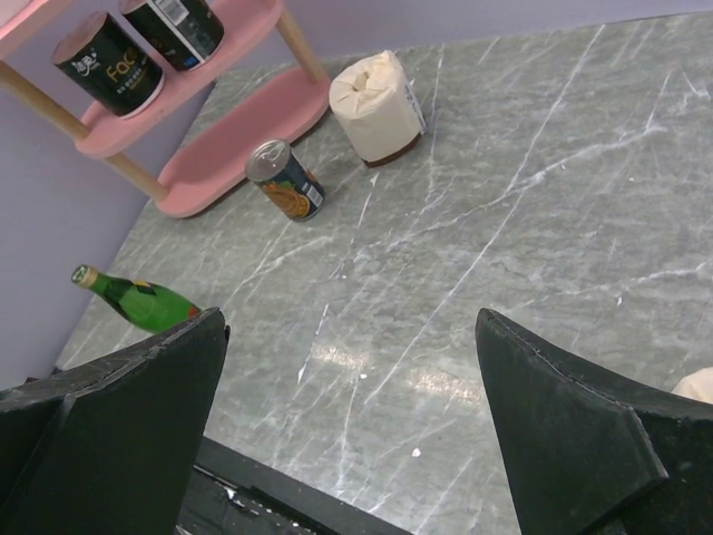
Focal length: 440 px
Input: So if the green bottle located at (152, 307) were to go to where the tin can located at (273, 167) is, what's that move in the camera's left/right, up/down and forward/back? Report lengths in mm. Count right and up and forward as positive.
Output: (+165, +190, +6)
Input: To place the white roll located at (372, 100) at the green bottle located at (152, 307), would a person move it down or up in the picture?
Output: down
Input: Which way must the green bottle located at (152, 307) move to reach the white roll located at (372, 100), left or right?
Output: right
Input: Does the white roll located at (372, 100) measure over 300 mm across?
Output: nope
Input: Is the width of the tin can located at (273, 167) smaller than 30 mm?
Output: nope
